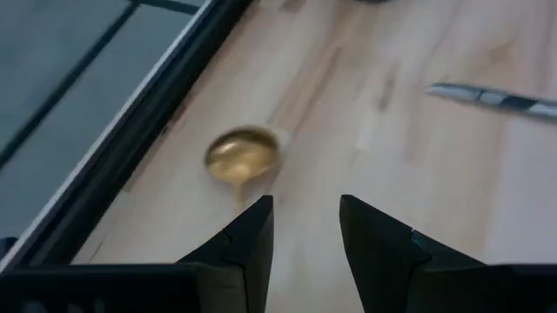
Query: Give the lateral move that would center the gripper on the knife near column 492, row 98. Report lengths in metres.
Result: About 0.133 m right, I think.
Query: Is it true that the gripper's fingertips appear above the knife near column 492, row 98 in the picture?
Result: No.
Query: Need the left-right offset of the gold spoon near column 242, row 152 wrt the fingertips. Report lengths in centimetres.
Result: Maybe 3.6 cm left.
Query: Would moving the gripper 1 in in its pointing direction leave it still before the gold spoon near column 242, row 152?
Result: Yes
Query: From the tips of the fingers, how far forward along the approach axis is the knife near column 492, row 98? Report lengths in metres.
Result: It's 0.097 m.
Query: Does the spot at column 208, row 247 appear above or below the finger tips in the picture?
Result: The spot at column 208, row 247 appears below the finger tips in the picture.
